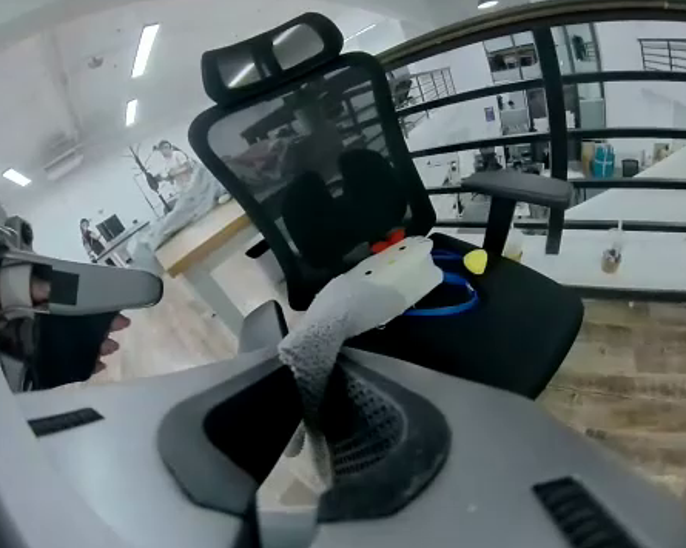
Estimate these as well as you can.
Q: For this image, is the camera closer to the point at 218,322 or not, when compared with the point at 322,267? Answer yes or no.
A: No.
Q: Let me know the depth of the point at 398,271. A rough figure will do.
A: Estimated at 48 cm.
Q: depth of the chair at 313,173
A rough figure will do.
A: Close to 51 cm.
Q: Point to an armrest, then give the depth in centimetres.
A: 520,190, 39 cm
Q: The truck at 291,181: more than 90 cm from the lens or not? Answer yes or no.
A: This photo doesn't show any truck.
